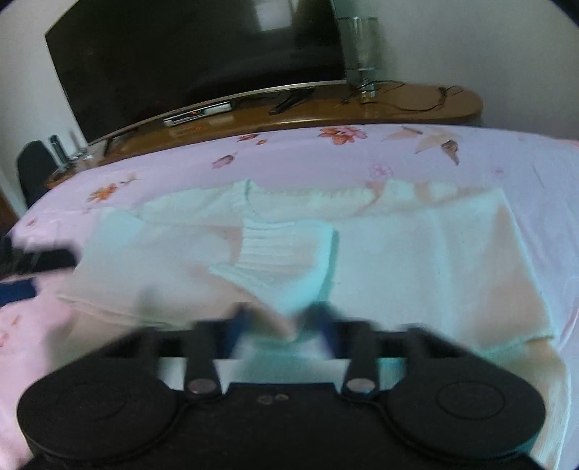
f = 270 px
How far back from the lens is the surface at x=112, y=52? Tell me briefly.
Seen from the camera, the surface at x=112, y=52 lies at a depth of 64cm.
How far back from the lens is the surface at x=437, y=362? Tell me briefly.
Seen from the camera, the surface at x=437, y=362 lies at a depth of 6cm.
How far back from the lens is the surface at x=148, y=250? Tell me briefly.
Seen from the camera, the surface at x=148, y=250 lies at a depth of 24cm.
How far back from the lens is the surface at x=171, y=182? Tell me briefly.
Seen from the camera, the surface at x=171, y=182 lies at a depth of 34cm.
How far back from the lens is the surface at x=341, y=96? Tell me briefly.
Seen from the camera, the surface at x=341, y=96 lies at a depth of 74cm.
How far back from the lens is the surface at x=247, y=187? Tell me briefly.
Seen from the camera, the surface at x=247, y=187 lies at a depth of 28cm.
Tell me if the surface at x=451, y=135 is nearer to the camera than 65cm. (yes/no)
yes
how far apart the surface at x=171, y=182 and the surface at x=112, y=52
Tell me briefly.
Straight-line distance, the surface at x=171, y=182 to the surface at x=112, y=52: 86cm.
